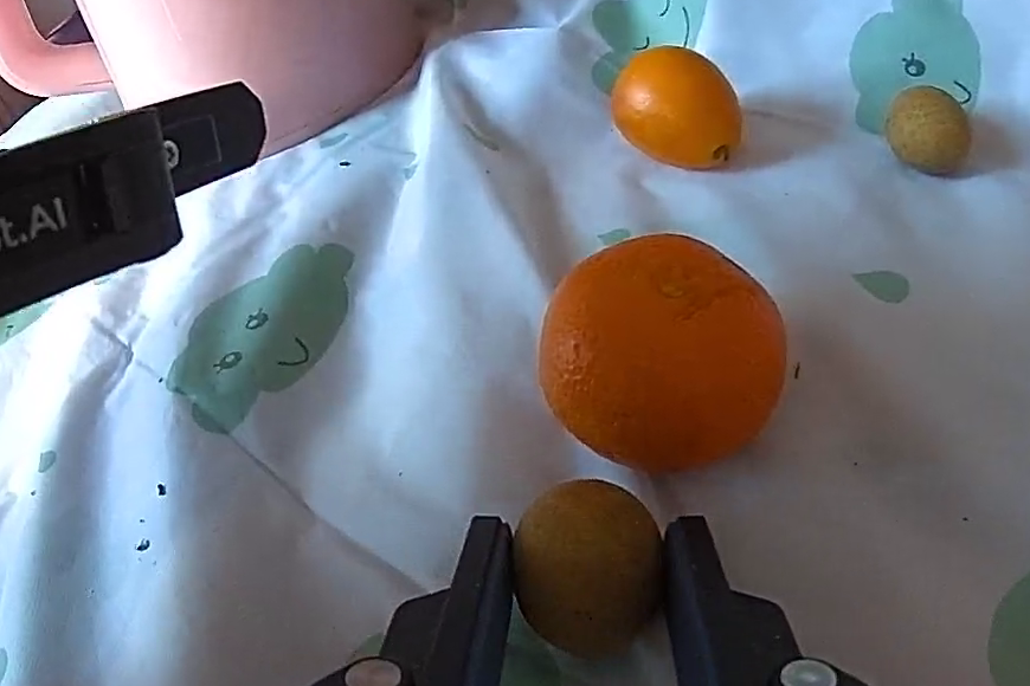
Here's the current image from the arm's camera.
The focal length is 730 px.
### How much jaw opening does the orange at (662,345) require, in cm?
4.5 cm, roughly.

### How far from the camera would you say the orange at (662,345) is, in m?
The orange at (662,345) sits about 0.123 m away.

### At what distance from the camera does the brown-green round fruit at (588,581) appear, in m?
Approximately 0.109 m.

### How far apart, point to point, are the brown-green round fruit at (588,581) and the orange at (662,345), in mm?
41 mm or so.

